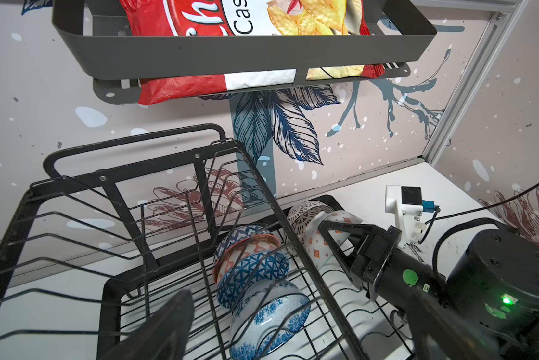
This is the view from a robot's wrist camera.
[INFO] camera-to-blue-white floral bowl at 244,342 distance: 282 millimeters
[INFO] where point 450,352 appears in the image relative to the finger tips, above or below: Below
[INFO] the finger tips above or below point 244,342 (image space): Above
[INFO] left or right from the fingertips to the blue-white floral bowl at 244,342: Left
